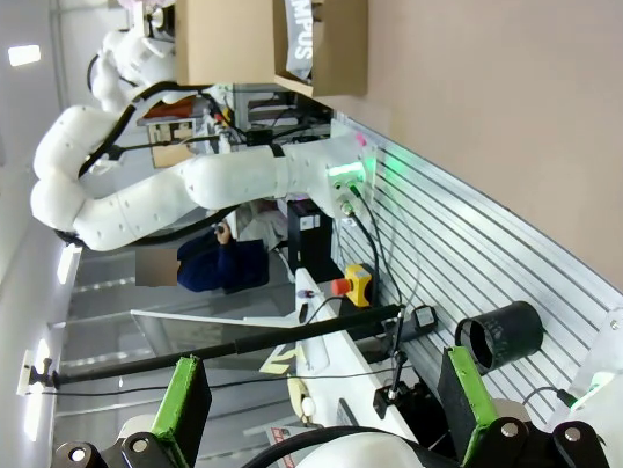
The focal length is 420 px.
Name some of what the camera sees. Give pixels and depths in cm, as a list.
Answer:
- box [334,37]: 54.7 cm

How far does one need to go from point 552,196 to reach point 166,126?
3032 millimetres

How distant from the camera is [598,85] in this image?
0.817ft

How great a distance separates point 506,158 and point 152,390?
10.970 feet

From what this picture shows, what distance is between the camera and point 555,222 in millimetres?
317

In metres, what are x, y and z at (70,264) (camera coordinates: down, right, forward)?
(0.321, -2.717, 4.220)

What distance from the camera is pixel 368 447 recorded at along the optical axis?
0.248 metres

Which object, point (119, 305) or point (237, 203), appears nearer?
point (237, 203)

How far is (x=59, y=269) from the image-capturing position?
12.910 feet

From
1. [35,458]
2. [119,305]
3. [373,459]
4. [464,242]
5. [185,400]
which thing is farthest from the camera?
[119,305]

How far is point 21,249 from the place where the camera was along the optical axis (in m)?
2.959

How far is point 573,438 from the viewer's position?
81 millimetres

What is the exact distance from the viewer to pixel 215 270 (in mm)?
2974

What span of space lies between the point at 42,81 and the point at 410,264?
4.640m

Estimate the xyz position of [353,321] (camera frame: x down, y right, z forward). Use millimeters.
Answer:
(138, 67, 657)

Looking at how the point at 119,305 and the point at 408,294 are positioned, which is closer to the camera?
the point at 408,294

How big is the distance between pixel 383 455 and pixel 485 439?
18.4cm

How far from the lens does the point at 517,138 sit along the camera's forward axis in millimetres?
344
